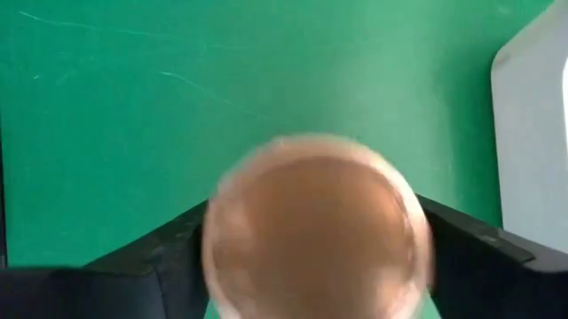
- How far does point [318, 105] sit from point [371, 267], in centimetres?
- 12.6 cm
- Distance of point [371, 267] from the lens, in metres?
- 0.073 m
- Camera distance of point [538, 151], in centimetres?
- 12.9 cm
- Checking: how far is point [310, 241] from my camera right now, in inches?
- 2.9 in
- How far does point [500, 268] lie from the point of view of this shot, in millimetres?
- 60 mm
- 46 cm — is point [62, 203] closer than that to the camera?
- yes
